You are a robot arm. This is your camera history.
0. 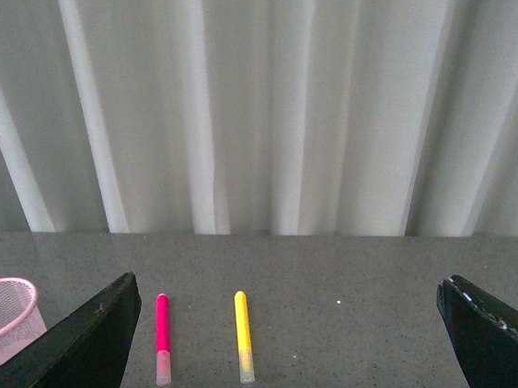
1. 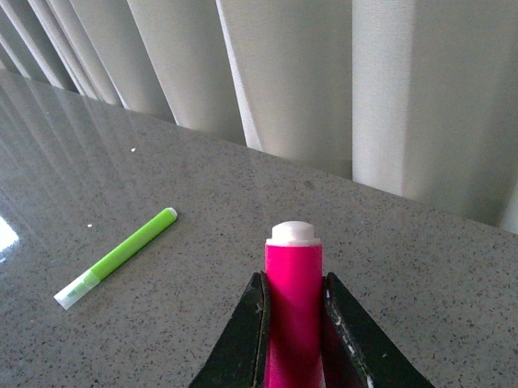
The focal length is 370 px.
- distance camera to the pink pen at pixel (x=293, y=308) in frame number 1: 3.4 in
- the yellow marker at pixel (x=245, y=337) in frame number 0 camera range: 17.0 in
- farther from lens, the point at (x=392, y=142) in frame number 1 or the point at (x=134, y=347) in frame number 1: the point at (x=392, y=142) in frame number 1
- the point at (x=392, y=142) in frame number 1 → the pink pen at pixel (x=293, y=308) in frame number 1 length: 10.7 in
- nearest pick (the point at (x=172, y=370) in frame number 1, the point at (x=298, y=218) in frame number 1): the point at (x=172, y=370) in frame number 1
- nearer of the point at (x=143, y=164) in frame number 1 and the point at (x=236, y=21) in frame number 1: the point at (x=236, y=21) in frame number 1
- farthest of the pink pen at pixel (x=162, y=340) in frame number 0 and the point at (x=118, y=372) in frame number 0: the pink pen at pixel (x=162, y=340) in frame number 0
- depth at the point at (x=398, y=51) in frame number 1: 10.7 in
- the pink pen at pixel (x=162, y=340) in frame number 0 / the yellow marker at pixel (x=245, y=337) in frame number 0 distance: 3.9 in
